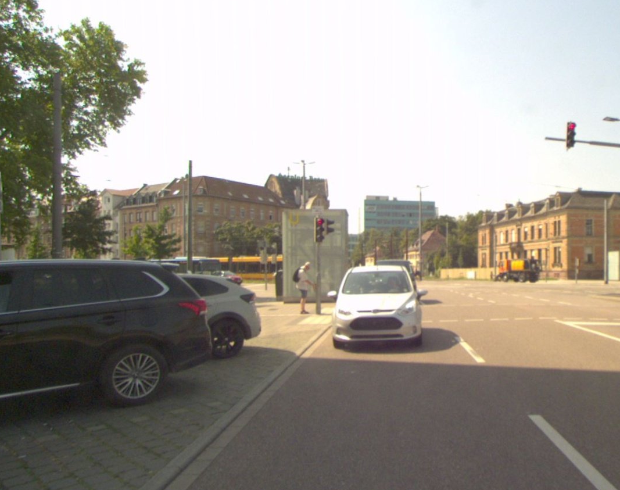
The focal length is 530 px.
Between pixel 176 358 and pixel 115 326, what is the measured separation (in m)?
0.79

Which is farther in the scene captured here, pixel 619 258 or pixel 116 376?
pixel 619 258

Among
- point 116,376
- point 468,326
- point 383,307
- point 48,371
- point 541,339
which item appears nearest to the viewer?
point 48,371

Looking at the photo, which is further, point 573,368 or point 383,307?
point 383,307

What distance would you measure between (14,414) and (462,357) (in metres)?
6.48

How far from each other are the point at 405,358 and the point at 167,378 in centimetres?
437

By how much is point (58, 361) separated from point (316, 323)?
34.5ft

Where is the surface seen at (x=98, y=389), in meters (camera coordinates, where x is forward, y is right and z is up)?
(6.02, -2.16, -1.56)

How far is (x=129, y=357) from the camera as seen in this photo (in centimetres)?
649

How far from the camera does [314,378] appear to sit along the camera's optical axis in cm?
804

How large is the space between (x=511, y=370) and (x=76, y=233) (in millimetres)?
26488

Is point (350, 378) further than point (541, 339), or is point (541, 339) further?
point (541, 339)

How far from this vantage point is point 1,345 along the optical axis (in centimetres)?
565

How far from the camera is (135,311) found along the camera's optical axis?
21.0ft

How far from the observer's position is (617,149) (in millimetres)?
16282

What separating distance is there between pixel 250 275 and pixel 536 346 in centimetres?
6231

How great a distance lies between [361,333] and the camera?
352 inches

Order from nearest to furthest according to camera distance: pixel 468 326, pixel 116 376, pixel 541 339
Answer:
pixel 116 376 < pixel 541 339 < pixel 468 326

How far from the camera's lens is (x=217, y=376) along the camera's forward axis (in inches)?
336

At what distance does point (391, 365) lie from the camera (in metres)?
8.63

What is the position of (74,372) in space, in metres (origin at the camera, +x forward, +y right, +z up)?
(5.90, -2.34, -1.34)

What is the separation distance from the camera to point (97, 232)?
29.4m

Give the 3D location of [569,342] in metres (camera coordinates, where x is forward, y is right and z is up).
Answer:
(10.07, 5.42, -2.01)
